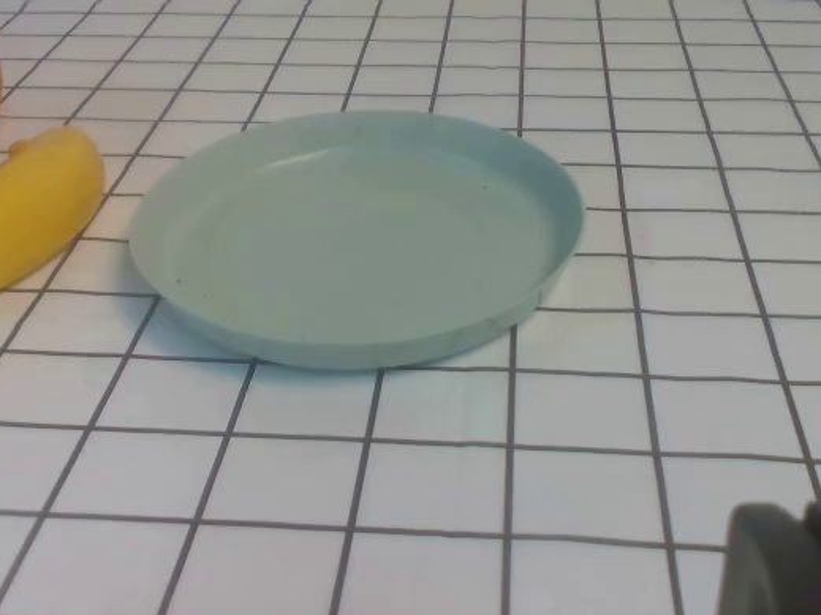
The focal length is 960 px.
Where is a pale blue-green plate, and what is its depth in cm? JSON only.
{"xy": [334, 241], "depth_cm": 42.4}
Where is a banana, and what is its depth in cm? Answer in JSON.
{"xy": [0, 228], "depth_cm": 38.2}
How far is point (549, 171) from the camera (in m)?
0.442
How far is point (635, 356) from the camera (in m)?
0.368
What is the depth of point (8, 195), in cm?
38.9
